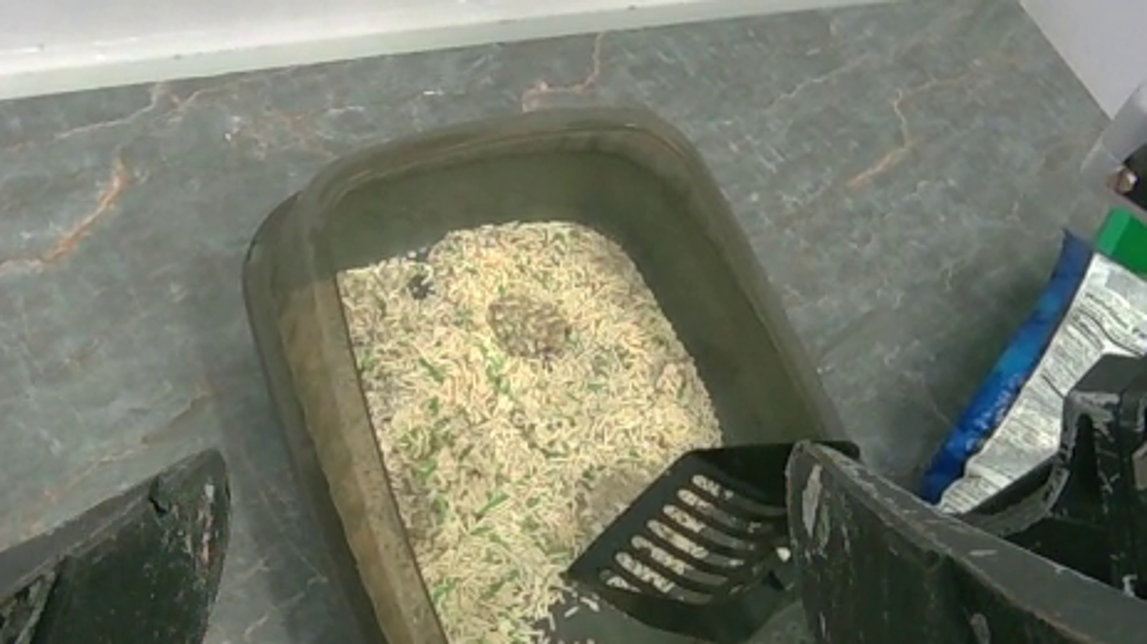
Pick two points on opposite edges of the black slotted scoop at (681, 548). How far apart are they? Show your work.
Actual span ~ 8.3 cm
Endpoints: (681, 456), (681, 632)
Span in the image = 632 - 456 = 176 px
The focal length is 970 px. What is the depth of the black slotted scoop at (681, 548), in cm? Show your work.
Depth = focal length * actual span / span in the image = 970 * 8.3 / 176 = 45.7 cm
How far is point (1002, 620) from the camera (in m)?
0.084
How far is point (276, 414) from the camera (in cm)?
44.6
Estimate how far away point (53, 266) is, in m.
0.511
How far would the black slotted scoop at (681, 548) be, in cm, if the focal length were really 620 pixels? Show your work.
Depth = focal length * actual span / span in the image = 620 * 8.3 / 176 = 29.2 cm
